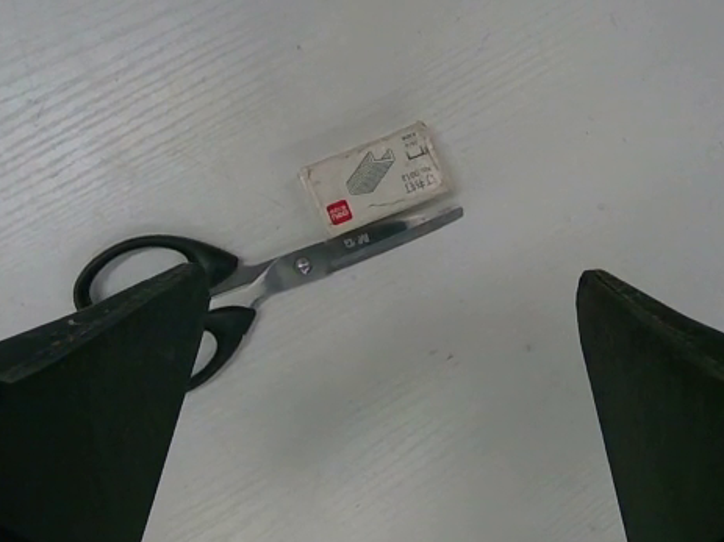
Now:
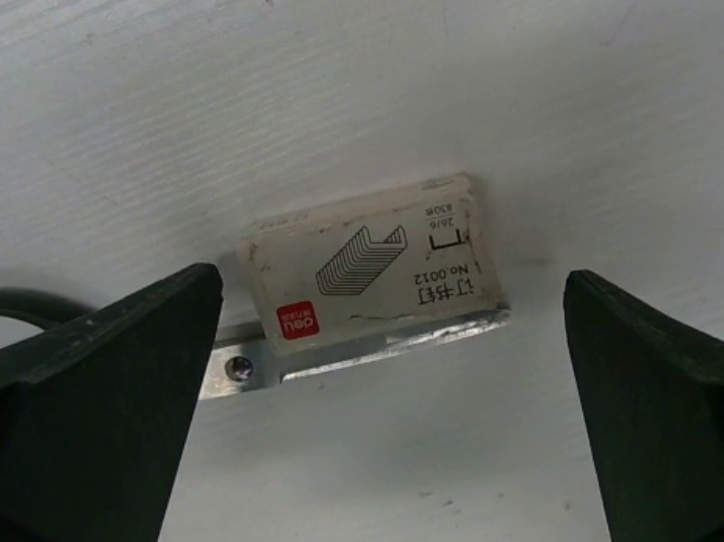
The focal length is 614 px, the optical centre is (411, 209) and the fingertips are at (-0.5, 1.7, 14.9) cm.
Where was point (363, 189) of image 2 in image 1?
[363, 139]
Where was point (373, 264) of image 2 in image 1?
[377, 172]
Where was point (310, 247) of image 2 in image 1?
[341, 167]
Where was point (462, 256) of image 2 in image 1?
[426, 161]
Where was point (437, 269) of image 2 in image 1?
[413, 170]
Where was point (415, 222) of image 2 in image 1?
[396, 145]
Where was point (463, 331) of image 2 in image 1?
[436, 224]
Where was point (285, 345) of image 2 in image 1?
[334, 229]
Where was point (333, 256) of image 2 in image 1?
[355, 171]
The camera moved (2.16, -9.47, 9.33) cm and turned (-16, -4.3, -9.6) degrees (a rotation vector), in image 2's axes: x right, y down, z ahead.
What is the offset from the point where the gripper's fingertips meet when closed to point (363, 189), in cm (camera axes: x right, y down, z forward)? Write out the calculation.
Match in image 1: (363, 139)
Lens distortion: small
Without the rotation = (363, 139) rotated by (16, 4.3, 9.6) degrees = (436, -48)
Disparity in y = -48 - 189 = -237 px
Pixels from centre = -48 - 209 = -257 px
Depth = (focal length · move down - pixels from centre · move ahead) / disparity = (614 · (-9.47) - (-257) · 9.33) / (-237) = (-5814.58 - (-2397.81)) / (-237) = -3416.77 / (-237) = 14.4 cm
Right of the camera = (x - centre x) · depth / focal length = (363 - 411) · 14.4 / 614 = -1.1 cm
Down from the camera = (y - centre y) · depth / focal length = (189 - 209) · 14.4 / 614 = -0.5 cm
Offset = (right, down, depth) - fingertips = (-1.1, -0.5, 14.4) - (-0.5, 1.7, 14.9) = (-0.6, -2.2, -0.5) cm
Between the fingers? maybe
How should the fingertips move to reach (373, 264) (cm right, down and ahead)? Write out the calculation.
Match in image 1: (377, 172)
Lens distortion: small
Without the rotation = (377, 172) rotated by (16, 4.3, 9.6) degrees = (445, -9)
Disparity in y = -9 - 264 = -273 px
Pixels from centre = -9 - 209 = -218 px
Depth = (focal length · move down - pixels from centre · move ahead) / disparity = (614 · (-9.47) - (-218) · 9.33) / (-273) = (-5814.58 - (-2033.94)) / (-273) = -3780.64 / (-273) = 13.8 cm
Right of the camera = (x - centre x) · depth / focal length = (373 - 411) · 13.8 / 614 = -0.9 cm
Down from the camera = (y - centre y) · depth / focal length = (264 - 209) · 13.8 / 614 = 1.2 cm
Offset = (right, down, depth) - fingertips = (-0.9, 1.2, 13.8) - (-0.5, 1.7, 14.9) = (-0.4, -0.5, -1.1) cm
Between the fingers? maybe
